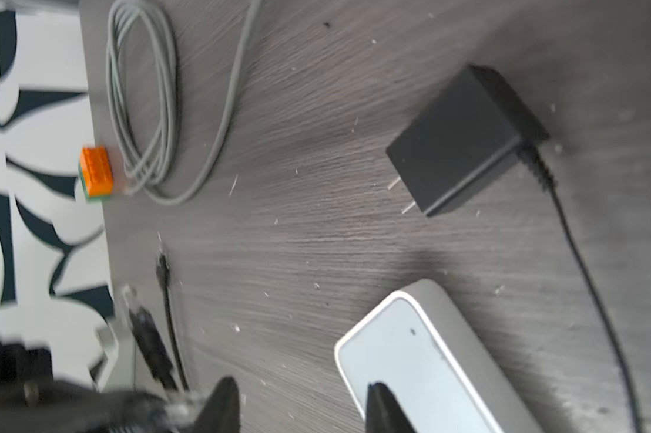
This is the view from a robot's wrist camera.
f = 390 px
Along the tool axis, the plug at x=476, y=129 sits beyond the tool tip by 7.4 centimetres.
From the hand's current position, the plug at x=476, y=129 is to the right.
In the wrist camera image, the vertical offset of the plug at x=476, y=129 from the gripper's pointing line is 3.7 centimetres up.
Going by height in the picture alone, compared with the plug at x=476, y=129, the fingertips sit lower.
